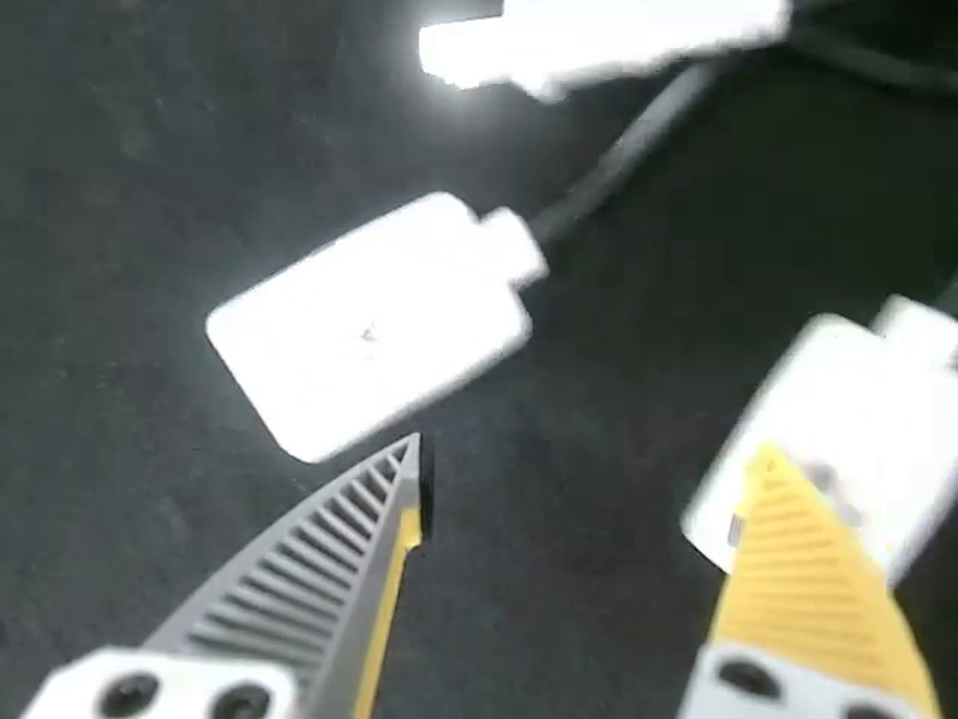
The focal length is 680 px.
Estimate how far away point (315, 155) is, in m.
0.13
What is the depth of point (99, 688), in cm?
6.9
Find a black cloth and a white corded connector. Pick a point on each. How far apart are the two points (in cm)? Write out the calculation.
Black cloth: pixel (190, 143), depth ≈ 13.0 cm
White corded connector: pixel (391, 315), depth ≈ 11.6 cm
Gap in the image plane ≈ 5.2 cm
Depth gap = 13.0 − 11.6 = 1.4 cm
Distance = √(gap in the image plane² + depth gap²) = √(5.2² + 1.4²) = 5.4 cm
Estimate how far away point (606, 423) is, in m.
0.14
